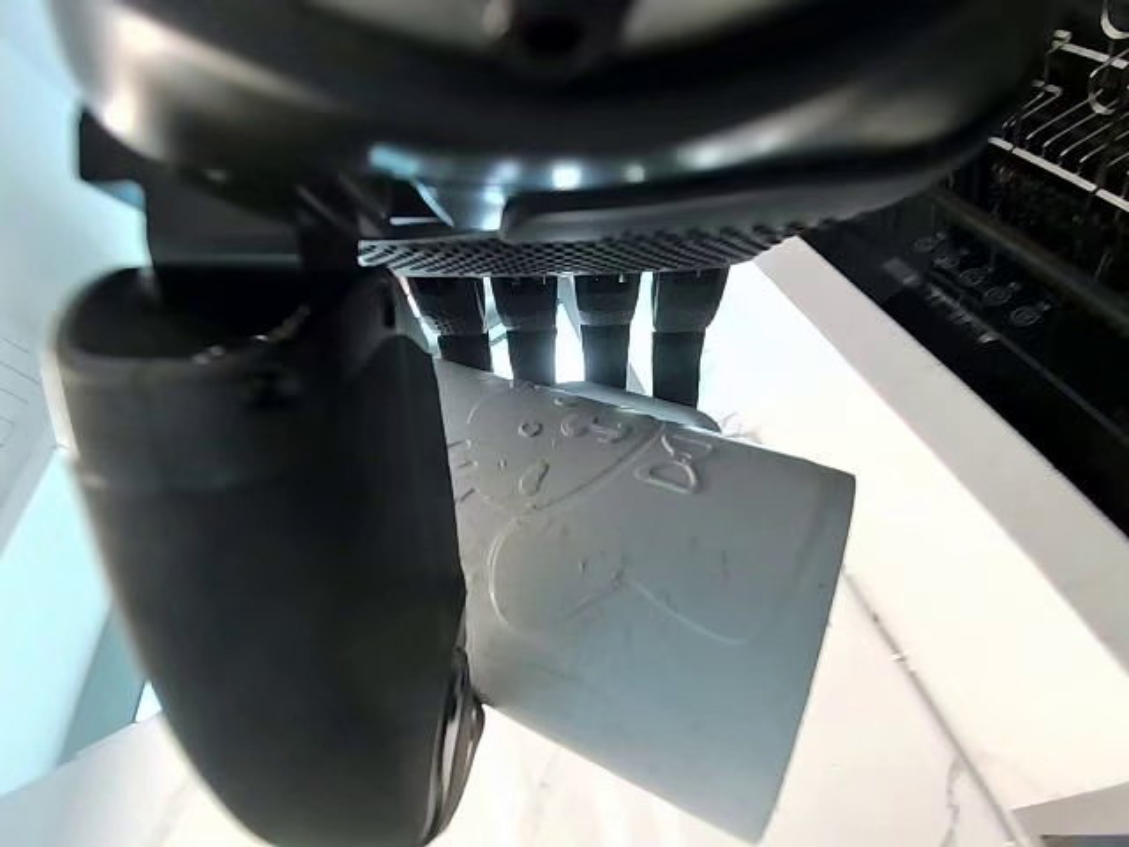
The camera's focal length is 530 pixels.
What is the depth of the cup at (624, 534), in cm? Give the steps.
Actual size ≈ 5.8 cm
Opposite edges: (556, 739), (663, 418)
Size in pixels = √((663 − 556)² + (739 − 418)²) = 338 px
Distance = focal length × actual size ÷ size in pixels = 530 × 5.8 ÷ 338 = 9.1 cm
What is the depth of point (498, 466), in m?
0.10
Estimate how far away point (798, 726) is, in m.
0.07
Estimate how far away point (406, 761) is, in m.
0.06
